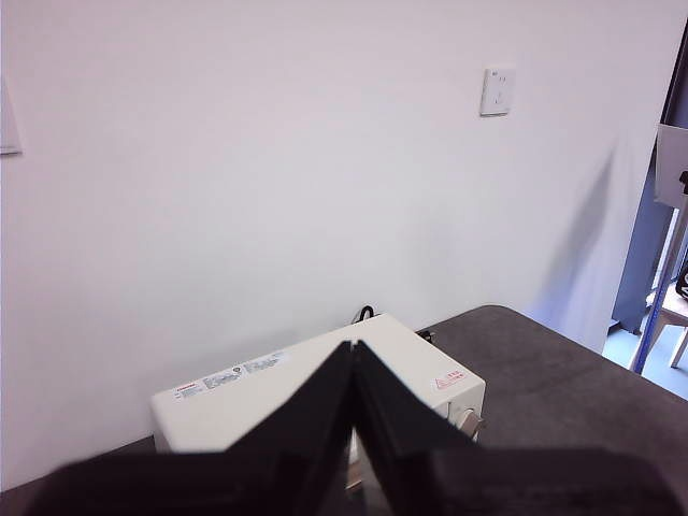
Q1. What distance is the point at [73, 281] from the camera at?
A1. Approximately 65.0 cm.

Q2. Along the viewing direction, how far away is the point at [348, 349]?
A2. Approximately 12.3 cm.

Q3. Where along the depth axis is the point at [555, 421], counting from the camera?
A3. Approximately 85.6 cm.

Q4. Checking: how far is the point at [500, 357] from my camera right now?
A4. Approximately 103.2 cm.

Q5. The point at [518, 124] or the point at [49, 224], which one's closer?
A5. The point at [49, 224].

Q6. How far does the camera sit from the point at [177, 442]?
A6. Approximately 51.7 cm.

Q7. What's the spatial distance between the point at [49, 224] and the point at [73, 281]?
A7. Approximately 8.4 cm.

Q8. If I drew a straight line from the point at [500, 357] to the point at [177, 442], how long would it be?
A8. Approximately 71.5 cm.

